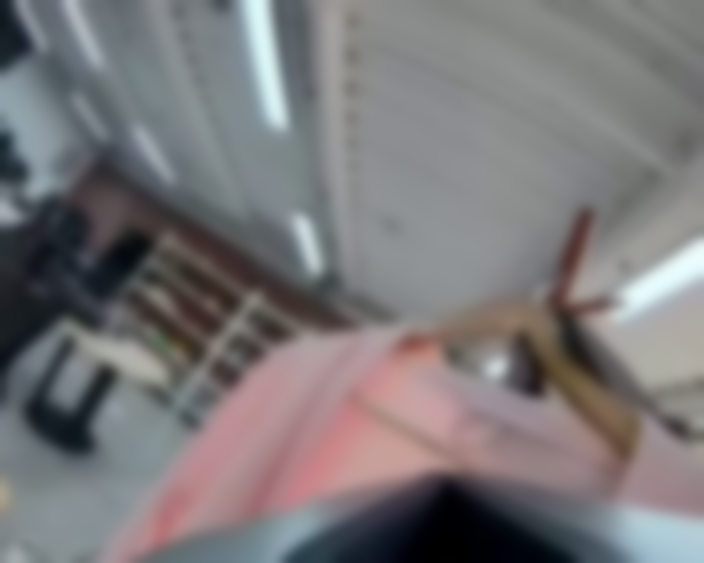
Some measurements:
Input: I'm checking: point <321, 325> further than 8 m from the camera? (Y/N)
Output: N
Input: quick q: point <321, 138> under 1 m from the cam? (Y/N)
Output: N
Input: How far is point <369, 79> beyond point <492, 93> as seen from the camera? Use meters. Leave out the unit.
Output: 0.41
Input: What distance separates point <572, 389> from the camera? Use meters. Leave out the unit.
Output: 0.14
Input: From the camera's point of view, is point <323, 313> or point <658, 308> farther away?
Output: point <323, 313>
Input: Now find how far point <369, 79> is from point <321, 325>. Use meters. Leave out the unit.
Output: 3.16
